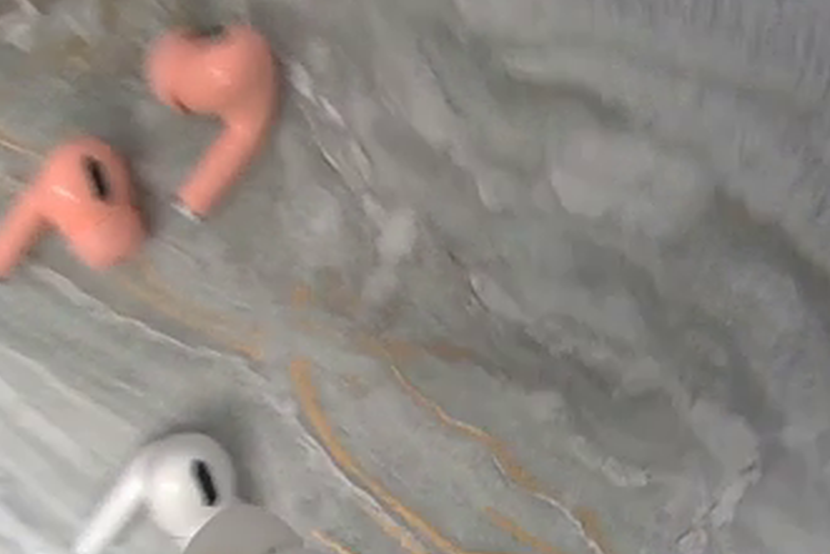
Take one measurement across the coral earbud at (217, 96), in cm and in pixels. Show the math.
Actual span: about 2.5 cm
Edge pixels: (202, 31), (238, 180)
Span in the image = sqrt((238 - 202)^2 + (180 - 31)^2) = 153 px
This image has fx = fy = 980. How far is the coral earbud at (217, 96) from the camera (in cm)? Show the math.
Distance from the camera = focal length * actual span / span in the image = 980 * 2.5 / 153 = 16.0 cm
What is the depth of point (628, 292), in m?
0.16
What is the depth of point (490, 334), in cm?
16.0
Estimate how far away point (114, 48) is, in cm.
17.4
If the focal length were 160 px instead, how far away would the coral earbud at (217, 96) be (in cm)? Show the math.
Distance from the camera = focal length * actual span / span in the image = 160 * 2.5 / 153 = 2.6 cm
